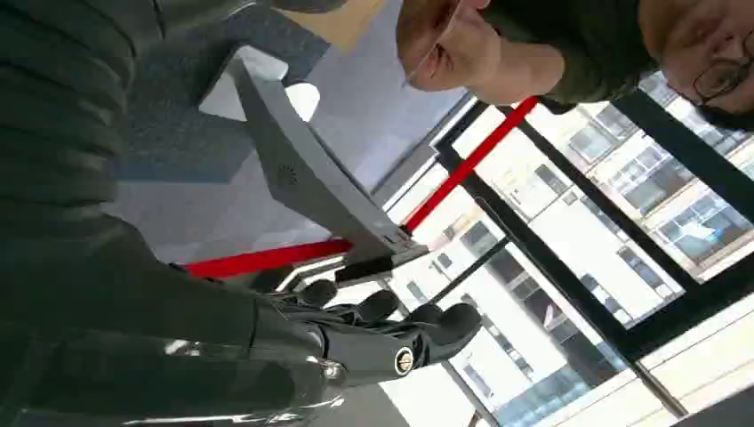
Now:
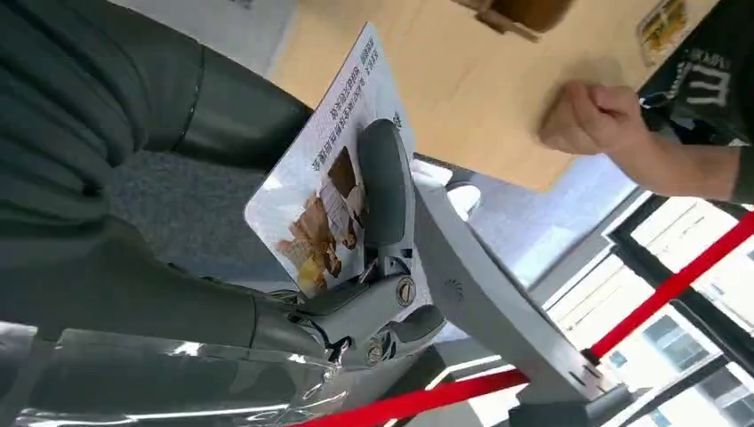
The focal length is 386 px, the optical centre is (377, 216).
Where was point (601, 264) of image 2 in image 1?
[429, 171]
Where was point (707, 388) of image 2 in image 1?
[495, 265]
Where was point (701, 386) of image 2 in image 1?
[489, 262]
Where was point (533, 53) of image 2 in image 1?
out of view
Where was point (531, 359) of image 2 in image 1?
[355, 229]
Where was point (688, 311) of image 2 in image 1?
[484, 203]
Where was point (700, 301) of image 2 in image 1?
[494, 196]
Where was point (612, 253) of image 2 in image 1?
[437, 161]
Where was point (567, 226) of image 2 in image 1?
[399, 134]
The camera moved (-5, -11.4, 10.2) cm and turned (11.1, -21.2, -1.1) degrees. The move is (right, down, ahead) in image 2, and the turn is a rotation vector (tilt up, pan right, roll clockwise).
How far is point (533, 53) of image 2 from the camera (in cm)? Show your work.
Match in image 1: out of view, so can't triangulate
Depth ≈ 37.8 cm
